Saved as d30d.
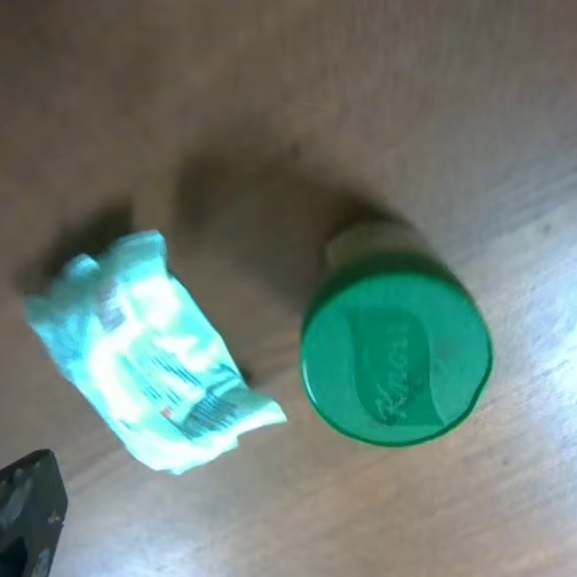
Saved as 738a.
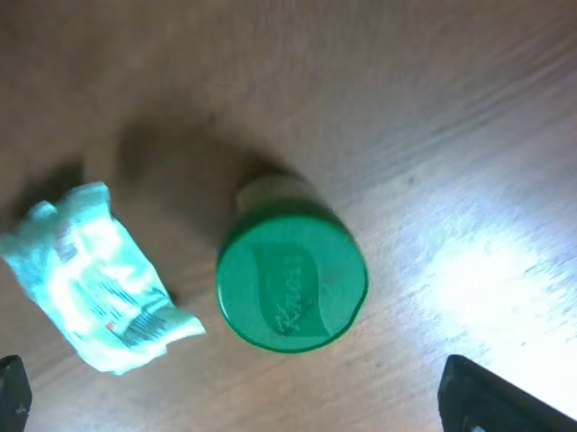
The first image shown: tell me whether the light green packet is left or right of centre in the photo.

left

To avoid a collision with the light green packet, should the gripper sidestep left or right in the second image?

right

